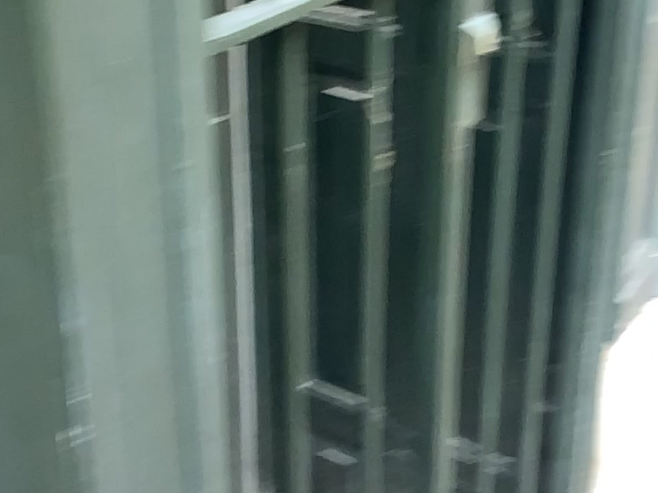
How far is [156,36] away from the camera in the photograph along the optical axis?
83 cm

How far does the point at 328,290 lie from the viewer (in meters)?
1.24

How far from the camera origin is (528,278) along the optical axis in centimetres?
185

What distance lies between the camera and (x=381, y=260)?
1.30 meters

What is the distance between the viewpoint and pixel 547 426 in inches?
77.1

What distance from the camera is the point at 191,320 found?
3.07 ft

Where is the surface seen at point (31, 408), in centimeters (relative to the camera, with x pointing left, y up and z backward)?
(20, -11, -86)

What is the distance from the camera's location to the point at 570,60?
5.33 feet

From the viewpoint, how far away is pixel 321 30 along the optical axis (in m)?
1.11

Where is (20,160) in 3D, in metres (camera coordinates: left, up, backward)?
(0.19, 0.05, -0.77)

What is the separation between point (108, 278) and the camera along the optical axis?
2.96 feet
